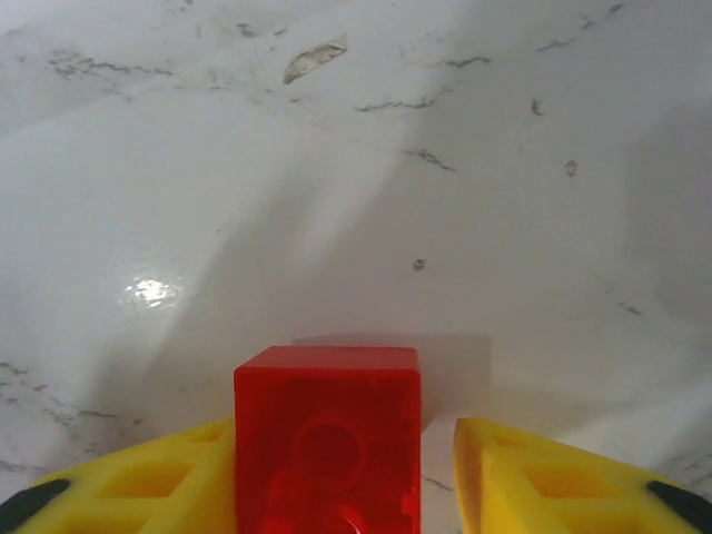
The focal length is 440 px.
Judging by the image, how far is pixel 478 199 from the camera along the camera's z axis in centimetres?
9.2

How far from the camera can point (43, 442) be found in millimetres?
106

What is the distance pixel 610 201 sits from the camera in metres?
0.089

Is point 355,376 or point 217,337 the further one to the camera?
point 217,337

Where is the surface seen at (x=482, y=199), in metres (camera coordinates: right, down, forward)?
(0.026, -0.015, 0.092)

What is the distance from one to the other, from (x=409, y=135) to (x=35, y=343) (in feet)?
0.332

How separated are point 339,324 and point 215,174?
4.4cm

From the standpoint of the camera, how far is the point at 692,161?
3.41 inches

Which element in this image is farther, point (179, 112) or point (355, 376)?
point (179, 112)

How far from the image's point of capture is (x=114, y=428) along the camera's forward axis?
0.103 meters

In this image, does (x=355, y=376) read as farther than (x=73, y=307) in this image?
No

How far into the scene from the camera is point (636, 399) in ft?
0.293

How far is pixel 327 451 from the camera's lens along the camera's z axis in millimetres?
73

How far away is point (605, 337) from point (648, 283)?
0.045 ft

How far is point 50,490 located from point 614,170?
4.41 inches

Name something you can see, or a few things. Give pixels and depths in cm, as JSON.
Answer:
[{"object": "small square red plastic brick", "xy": [328, 428], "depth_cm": 7.3}]

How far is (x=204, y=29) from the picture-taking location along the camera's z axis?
0.098m

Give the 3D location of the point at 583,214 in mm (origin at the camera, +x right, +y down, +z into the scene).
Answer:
(47, -12, 89)
